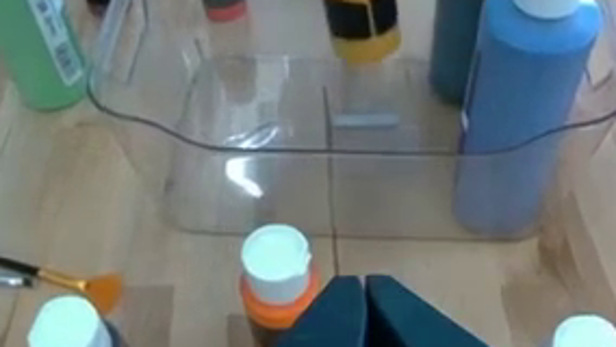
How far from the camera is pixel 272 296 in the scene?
10.91 inches

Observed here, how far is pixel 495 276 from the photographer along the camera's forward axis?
14.83 inches

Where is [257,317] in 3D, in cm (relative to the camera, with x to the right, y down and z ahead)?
(-2.1, 6.0, 29.0)

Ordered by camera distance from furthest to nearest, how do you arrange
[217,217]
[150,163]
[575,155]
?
[217,217] → [150,163] → [575,155]

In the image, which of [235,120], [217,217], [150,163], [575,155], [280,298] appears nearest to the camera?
[280,298]

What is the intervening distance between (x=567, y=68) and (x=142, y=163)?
21.1 centimetres

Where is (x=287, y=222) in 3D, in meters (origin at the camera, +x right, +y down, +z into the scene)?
(-0.011, 0.027, 0.392)

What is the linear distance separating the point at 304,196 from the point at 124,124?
3.84 inches

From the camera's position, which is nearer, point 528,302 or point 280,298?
point 280,298

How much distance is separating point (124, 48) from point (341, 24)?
0.128 meters

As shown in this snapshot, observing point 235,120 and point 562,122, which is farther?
point 235,120

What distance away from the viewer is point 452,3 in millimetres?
400

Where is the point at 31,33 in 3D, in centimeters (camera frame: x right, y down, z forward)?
(-16.6, -8.4, 42.4)

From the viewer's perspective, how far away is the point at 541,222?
391 millimetres

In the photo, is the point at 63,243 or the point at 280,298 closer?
the point at 280,298

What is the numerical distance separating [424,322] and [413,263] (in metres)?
0.304

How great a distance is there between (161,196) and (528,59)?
20.8cm

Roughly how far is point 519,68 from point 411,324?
23.1 centimetres

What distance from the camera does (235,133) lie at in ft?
1.486

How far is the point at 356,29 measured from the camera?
325 mm

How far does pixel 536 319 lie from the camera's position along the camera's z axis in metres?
0.360

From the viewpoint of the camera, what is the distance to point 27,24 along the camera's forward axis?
41.9 cm

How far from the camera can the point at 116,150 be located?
449mm
